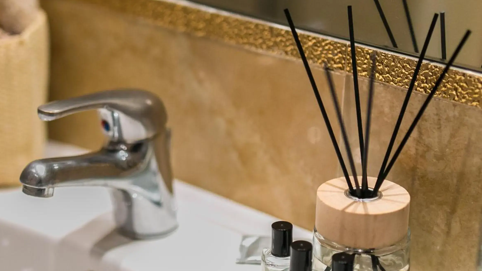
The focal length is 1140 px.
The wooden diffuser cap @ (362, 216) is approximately 0.070 meters in width.
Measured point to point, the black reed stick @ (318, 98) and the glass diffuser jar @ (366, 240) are 0.114 meters apart.
